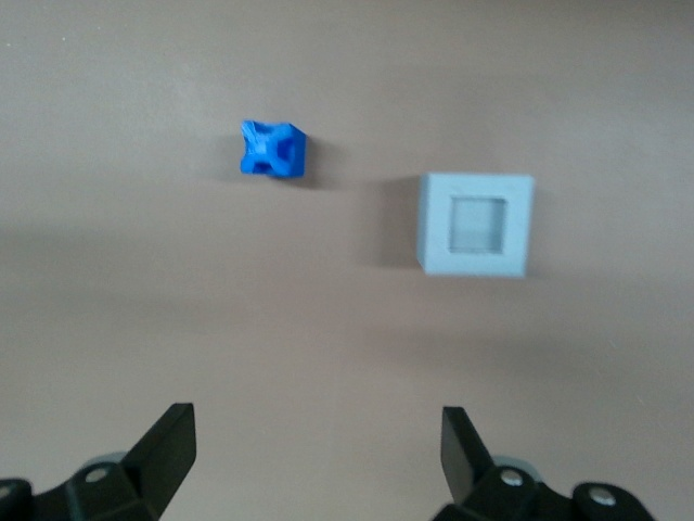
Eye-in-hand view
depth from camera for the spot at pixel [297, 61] Close to 42.6 cm.
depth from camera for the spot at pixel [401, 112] Close to 43.3 cm.
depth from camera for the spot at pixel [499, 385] Close to 48.9 cm.
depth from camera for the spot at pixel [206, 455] Close to 51.8 cm.
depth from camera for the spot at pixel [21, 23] Close to 42.7 cm.
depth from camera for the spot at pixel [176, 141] Close to 44.5 cm.
